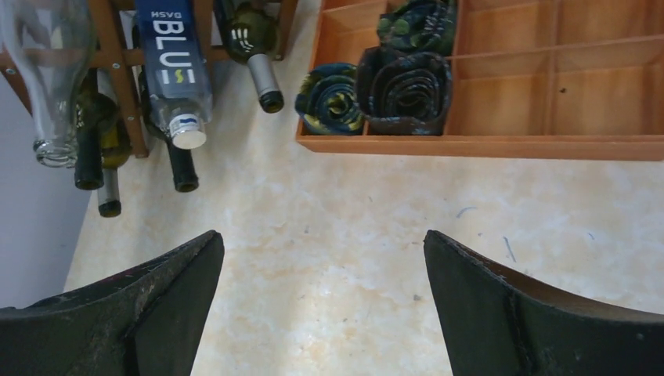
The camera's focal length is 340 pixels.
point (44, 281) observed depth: 65.3 centimeters
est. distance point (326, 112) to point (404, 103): 9.0 centimeters
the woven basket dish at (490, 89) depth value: woven basket dish not visible
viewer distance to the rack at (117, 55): 40.6 centimeters
